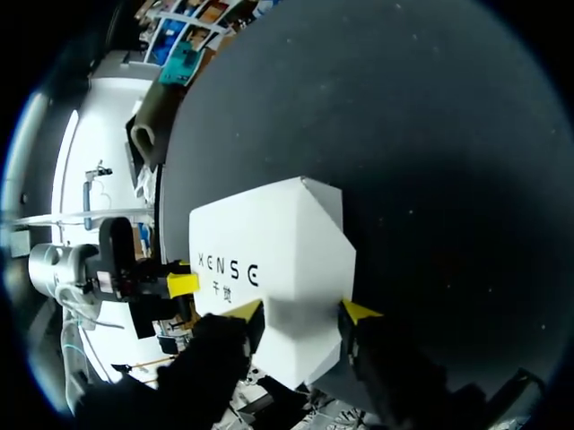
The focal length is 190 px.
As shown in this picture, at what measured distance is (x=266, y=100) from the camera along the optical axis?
7.25 inches

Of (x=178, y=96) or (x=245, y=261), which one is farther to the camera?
(x=178, y=96)

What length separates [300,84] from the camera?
150mm

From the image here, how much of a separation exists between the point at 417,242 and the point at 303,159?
0.109 meters

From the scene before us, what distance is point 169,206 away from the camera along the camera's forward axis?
0.510 meters

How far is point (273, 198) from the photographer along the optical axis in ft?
0.346

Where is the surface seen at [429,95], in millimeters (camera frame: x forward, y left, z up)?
(80, -88, 90)

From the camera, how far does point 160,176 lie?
1.029 meters

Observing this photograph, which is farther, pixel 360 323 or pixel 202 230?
pixel 202 230

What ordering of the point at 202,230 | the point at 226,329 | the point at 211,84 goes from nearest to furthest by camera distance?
the point at 226,329, the point at 202,230, the point at 211,84

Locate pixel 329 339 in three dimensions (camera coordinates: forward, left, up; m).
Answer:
(0.104, -0.019, -0.071)

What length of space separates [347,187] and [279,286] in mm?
80

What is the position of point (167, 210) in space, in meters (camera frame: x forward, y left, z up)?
(0.549, 0.469, 0.063)

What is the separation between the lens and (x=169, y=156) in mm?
591

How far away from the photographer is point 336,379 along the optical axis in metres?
0.134

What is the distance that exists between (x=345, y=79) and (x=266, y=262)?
0.158m

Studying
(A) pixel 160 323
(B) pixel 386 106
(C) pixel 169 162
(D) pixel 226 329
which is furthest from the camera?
(A) pixel 160 323

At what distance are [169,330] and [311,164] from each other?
3.132 meters

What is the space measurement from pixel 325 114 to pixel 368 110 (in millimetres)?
39

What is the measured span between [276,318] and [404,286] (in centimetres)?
8.2

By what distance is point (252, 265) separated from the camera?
11.8cm

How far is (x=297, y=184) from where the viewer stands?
9.9 cm

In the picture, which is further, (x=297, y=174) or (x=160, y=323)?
(x=160, y=323)
